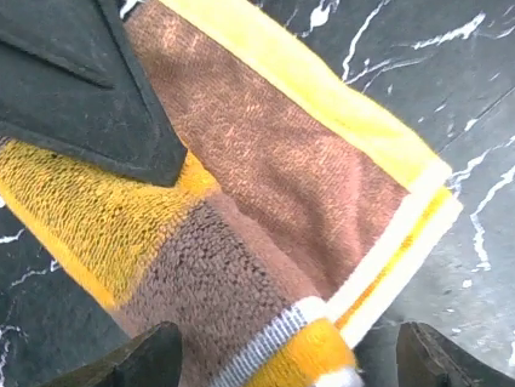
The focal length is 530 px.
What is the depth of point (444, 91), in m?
0.195
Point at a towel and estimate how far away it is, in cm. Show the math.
Pixel: (268, 254)
Endpoints: (122, 326), (356, 92)
Size in pixels = sqrt((356 - 122)^2 + (326 - 92)^2) = 331 px
Actual size ≈ 10.6 cm
Distance = focal length * actual size / size in pixels = 530 * 10.6 / 331 = 17.0 cm
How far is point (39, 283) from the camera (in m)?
0.201
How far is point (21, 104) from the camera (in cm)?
14.1
